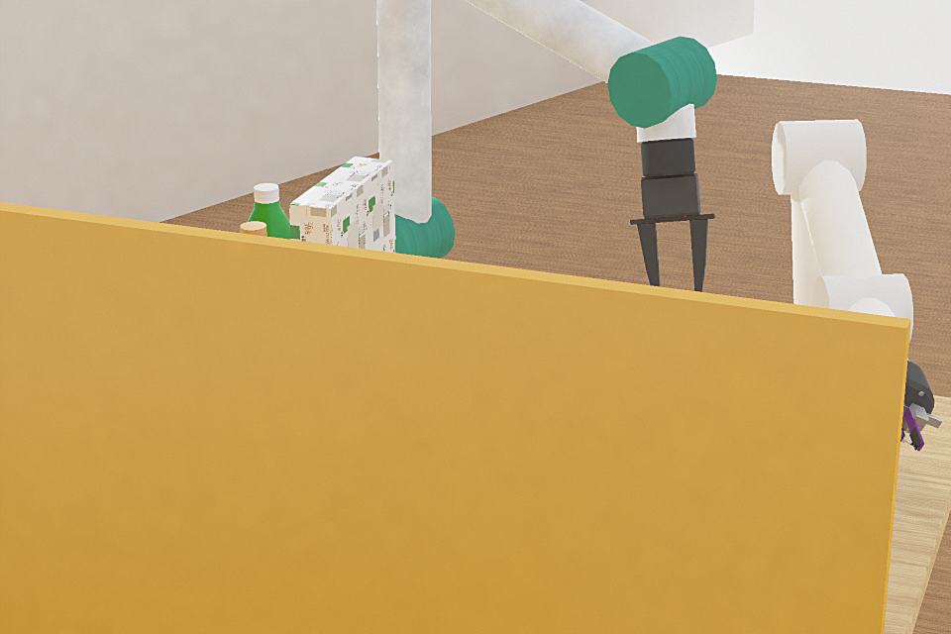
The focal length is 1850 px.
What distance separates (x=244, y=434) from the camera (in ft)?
5.67

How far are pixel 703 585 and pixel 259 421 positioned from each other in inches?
17.16

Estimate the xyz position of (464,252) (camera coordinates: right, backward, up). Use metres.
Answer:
(-0.031, -5.022, 0.176)

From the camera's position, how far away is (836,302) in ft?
6.71

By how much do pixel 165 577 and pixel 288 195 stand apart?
3.71 metres

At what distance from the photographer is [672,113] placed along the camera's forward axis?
2.20m

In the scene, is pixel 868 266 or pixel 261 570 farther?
pixel 868 266

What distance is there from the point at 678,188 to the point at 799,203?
14.8 centimetres

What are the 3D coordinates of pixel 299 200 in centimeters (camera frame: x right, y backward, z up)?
(-20.4, -214.7, 13.5)

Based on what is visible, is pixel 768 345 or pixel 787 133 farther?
pixel 787 133

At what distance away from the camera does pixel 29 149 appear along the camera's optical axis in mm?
4878

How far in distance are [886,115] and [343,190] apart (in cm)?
432.9

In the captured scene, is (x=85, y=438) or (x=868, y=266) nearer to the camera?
(x=85, y=438)

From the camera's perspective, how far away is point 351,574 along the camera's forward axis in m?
1.74

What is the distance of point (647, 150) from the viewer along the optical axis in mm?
2218

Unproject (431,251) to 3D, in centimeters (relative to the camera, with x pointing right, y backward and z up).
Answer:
(-5.9, -249.6, 8.9)

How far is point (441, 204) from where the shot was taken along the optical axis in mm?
2519

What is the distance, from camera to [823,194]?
2.13 meters

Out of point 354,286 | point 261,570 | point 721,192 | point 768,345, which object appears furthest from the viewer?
point 721,192

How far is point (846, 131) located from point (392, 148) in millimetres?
607

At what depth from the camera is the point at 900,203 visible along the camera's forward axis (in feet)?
17.58

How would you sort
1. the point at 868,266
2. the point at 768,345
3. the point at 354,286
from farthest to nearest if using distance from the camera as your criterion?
the point at 868,266 > the point at 354,286 > the point at 768,345

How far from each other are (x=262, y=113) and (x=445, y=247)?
303.6 centimetres
